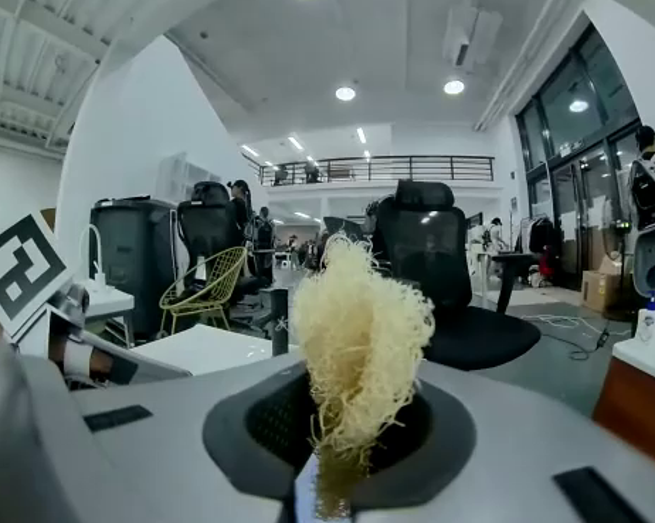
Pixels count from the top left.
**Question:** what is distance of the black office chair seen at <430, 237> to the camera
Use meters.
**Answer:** 1.011 m

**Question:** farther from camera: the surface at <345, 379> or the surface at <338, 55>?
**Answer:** the surface at <338, 55>

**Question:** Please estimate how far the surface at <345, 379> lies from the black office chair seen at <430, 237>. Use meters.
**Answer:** 1.082 m

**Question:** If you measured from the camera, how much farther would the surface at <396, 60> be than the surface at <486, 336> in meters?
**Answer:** 2.923 m

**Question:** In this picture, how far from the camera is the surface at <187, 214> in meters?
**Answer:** 1.330 m

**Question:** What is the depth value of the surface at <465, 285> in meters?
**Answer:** 0.954 m

